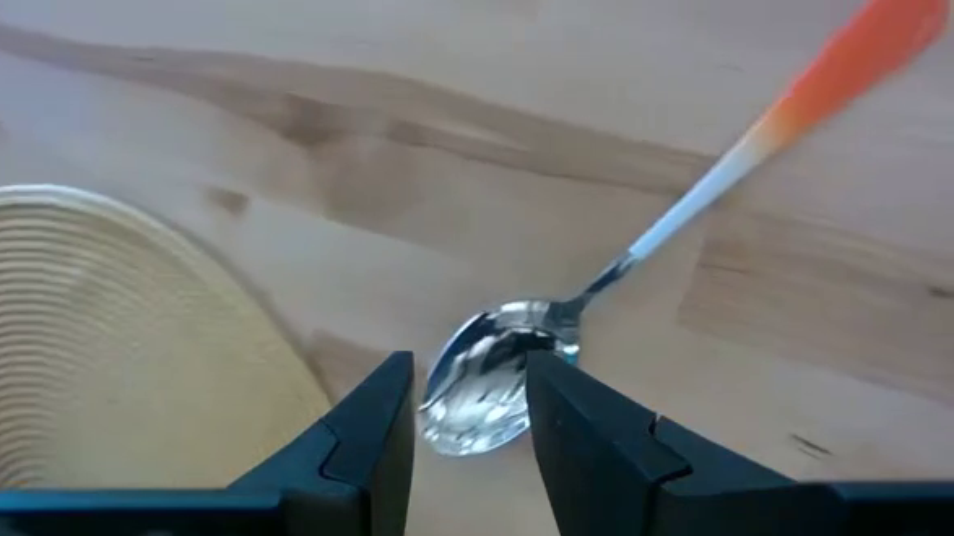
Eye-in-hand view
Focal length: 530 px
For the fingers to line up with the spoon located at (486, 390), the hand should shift 0.3 inches to the right.
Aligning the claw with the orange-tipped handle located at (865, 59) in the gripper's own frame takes 4.7 inches to the right and 2.6 inches up.
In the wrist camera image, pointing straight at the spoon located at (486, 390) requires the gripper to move down.
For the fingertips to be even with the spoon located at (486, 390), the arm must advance 2.4 inches.
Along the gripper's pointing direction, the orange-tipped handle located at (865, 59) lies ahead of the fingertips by 3.0 inches.
